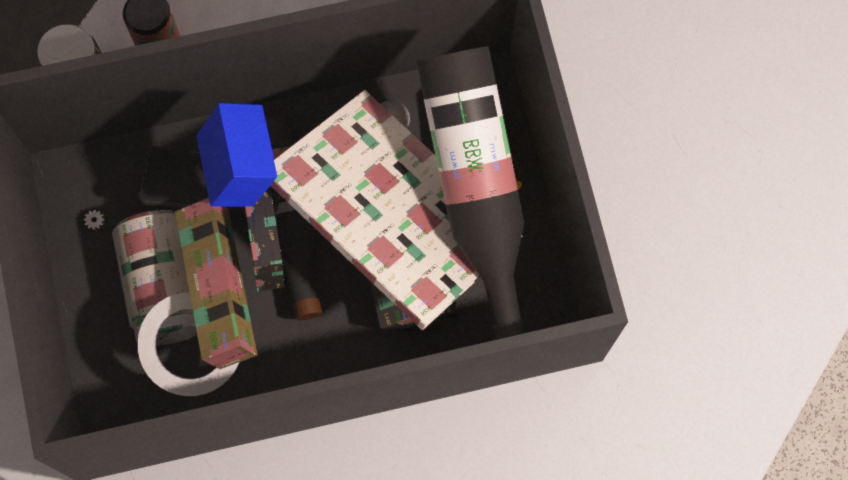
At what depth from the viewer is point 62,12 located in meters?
2.547

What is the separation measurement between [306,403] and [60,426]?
266 millimetres

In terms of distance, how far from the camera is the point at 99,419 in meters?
1.785

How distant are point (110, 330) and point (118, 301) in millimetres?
34

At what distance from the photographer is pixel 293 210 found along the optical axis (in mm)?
1787

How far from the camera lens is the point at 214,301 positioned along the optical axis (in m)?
1.663

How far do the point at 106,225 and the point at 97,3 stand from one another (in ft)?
0.909

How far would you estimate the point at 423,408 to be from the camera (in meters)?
1.794

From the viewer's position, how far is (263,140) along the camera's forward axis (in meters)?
1.643

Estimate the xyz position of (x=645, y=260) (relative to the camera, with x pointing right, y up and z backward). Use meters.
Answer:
(0.255, -0.024, -1.839)

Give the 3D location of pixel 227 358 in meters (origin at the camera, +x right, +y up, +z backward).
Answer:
(-0.203, -0.123, -1.655)

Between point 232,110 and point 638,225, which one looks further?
point 638,225

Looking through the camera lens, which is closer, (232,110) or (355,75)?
(232,110)

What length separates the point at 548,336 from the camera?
1592mm

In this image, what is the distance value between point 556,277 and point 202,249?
16.22 inches

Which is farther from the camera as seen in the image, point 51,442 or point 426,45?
point 426,45

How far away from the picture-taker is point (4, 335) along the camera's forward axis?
1.811 metres
